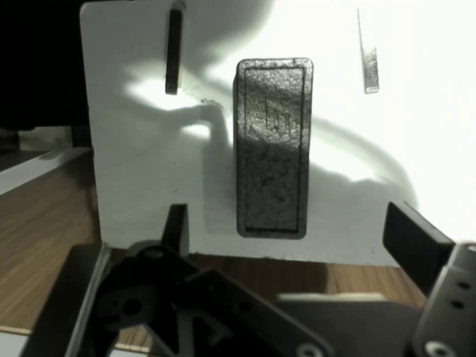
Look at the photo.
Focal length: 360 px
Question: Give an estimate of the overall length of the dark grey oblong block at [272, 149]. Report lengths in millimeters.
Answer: Approximately 132 millimeters.

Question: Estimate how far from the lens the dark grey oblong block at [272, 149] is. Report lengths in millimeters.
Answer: Approximately 264 millimeters.

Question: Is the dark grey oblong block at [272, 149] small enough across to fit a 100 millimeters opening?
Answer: Yep.

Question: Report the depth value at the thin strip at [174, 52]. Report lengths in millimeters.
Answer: Approximately 279 millimeters.

